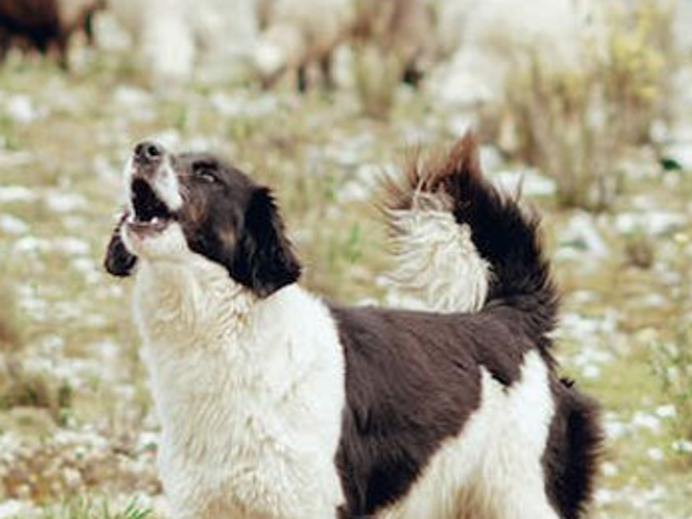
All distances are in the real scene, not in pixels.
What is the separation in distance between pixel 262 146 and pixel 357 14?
5.15 m

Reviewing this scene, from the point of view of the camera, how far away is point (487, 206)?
559cm

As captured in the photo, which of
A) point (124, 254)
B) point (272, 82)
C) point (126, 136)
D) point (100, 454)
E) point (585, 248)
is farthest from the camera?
point (272, 82)

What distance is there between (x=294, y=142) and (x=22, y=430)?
546 centimetres

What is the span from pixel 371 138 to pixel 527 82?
65.7 inches

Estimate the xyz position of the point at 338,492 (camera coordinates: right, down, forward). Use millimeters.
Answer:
(-17, 560, 4685)

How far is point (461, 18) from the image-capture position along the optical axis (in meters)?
18.2

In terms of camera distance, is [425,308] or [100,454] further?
[100,454]

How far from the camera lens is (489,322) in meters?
5.25

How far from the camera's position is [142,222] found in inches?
176

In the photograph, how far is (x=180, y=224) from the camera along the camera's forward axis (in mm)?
4489

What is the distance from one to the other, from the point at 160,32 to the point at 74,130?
3582 mm

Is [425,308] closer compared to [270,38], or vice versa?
[425,308]

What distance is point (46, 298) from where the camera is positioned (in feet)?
34.6

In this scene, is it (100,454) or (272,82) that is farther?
(272,82)

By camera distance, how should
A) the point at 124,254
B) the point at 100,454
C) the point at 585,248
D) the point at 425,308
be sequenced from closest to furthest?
1. the point at 124,254
2. the point at 425,308
3. the point at 100,454
4. the point at 585,248

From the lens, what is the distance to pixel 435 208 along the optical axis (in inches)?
220

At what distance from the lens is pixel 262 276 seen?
4.64 meters

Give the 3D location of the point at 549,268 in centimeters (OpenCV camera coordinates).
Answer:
(60, 3, 570)

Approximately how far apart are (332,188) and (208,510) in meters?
8.02

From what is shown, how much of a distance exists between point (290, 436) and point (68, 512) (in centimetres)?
254

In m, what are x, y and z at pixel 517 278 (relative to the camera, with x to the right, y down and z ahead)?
(0.50, 0.06, 5.61)

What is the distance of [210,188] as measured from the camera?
4.55m
